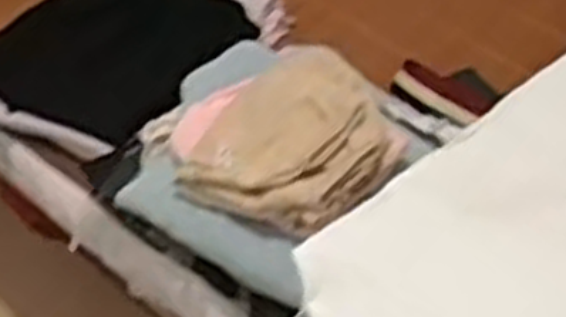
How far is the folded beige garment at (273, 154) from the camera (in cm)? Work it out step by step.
Edges: (196, 200), (362, 76)
True size ≈ 17.2 cm
Apparent size = √((362 − 196)² + (200 − 76)²) = 207 px
Focal length ≈ 1100 px
Distance from the camera = focal length × true size / apparent size = 1100 × 17.2 / 207 = 91.4 cm
